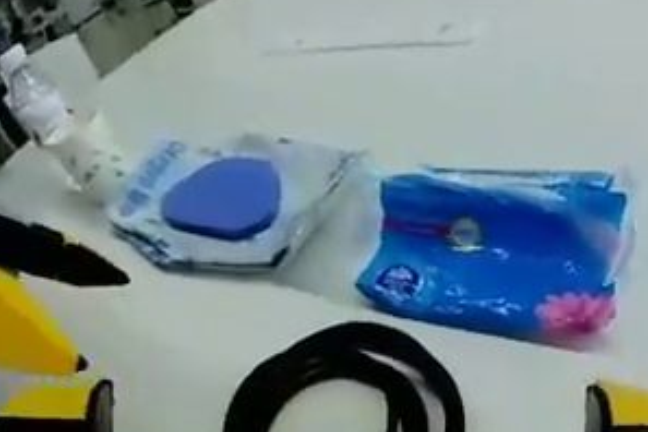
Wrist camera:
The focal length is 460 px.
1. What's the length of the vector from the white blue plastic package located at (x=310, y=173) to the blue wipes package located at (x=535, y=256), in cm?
17 centimeters.
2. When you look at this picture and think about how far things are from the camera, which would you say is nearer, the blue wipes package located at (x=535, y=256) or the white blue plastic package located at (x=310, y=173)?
The blue wipes package.
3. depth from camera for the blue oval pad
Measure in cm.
33 centimeters.
